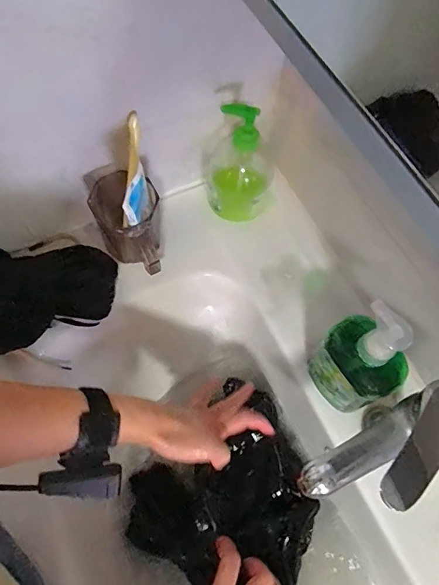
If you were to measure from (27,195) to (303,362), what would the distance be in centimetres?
38.1

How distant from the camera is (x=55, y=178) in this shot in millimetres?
496

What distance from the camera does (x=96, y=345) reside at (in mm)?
565

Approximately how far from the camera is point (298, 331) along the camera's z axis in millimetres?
537

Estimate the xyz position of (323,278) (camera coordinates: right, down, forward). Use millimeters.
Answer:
(133, -18, 553)

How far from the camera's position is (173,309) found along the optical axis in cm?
58.8

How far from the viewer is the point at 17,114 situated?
409 millimetres

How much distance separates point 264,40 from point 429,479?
440 millimetres

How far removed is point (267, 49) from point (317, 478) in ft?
1.43

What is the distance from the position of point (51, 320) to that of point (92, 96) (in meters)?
0.25

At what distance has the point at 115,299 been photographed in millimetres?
557

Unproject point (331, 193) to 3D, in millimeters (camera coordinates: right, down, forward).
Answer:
(142, -125, 548)

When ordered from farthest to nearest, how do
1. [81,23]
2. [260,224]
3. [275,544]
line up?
[260,224] > [275,544] > [81,23]

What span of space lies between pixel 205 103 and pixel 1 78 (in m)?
0.21

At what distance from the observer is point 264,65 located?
0.49 meters

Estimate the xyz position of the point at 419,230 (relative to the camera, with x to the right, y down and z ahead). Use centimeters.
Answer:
(23.5, -7.2, 50.7)

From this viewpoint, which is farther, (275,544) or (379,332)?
(275,544)

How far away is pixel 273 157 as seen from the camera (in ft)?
1.90

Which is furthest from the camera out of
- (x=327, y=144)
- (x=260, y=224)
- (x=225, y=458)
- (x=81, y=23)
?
(x=260, y=224)

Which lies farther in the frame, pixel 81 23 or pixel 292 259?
pixel 292 259

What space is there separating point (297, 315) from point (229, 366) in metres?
0.14

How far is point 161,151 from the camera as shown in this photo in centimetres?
52.5

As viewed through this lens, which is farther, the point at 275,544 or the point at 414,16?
the point at 414,16
